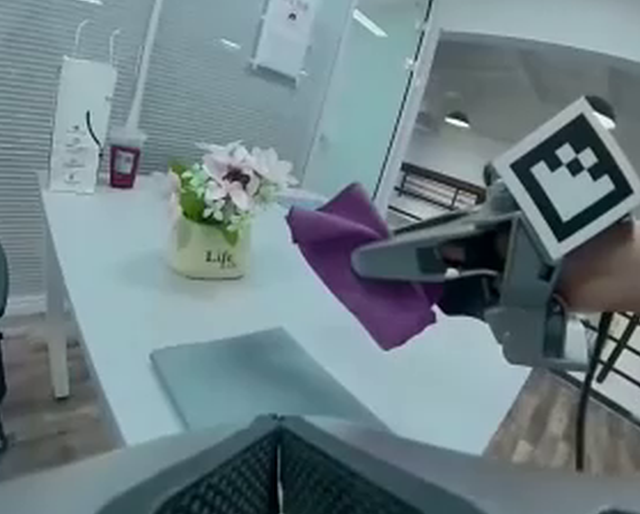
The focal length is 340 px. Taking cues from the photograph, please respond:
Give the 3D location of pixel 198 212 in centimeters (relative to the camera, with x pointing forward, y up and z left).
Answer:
(43.9, 6.0, 16.2)

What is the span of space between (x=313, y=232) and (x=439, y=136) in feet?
13.35

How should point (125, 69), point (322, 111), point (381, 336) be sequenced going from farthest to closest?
point (322, 111) → point (125, 69) → point (381, 336)

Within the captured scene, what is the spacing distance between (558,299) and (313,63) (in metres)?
2.06

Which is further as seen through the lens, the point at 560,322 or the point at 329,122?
the point at 329,122

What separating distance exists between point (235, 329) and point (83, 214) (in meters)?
0.41

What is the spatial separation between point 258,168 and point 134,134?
1.644ft

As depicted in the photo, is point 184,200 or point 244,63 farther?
point 244,63

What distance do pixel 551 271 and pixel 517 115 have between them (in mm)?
3952

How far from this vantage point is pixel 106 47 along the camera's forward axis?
1083 millimetres

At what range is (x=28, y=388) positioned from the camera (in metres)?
0.94

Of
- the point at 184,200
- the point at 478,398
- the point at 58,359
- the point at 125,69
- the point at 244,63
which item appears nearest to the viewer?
the point at 478,398

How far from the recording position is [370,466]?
0.08 metres

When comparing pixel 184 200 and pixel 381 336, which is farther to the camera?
pixel 184 200

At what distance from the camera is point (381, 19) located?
2258 mm

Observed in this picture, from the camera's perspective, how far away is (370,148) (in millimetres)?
2709

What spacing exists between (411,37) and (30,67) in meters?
2.72

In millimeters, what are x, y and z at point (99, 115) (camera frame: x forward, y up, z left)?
(623, 307, 472)

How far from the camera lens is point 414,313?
0.845ft

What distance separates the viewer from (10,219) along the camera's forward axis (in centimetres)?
107.5

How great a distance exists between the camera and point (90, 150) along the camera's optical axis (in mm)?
628

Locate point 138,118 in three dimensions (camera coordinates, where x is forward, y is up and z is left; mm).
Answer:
(1306, 607, 779)

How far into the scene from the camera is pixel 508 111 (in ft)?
10.96
